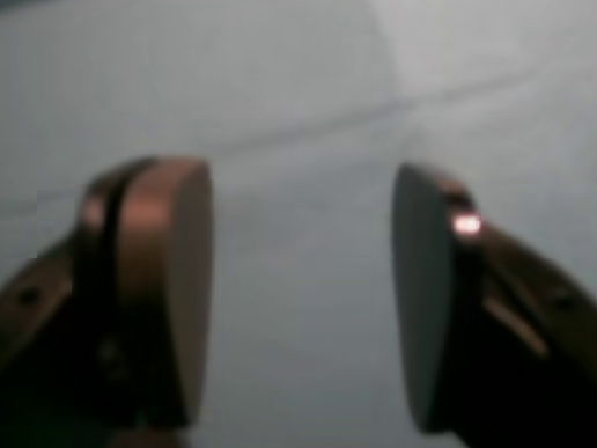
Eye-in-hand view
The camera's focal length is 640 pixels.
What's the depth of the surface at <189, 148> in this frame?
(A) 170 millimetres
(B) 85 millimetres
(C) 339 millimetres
C
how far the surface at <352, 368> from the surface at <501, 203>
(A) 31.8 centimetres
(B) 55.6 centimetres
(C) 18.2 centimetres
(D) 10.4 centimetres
D
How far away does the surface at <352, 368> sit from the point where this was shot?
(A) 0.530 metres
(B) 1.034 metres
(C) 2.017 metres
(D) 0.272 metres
D
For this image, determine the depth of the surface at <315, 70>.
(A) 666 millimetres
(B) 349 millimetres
B
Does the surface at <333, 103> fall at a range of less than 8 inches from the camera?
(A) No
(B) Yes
A
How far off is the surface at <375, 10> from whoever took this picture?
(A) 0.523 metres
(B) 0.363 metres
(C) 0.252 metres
B
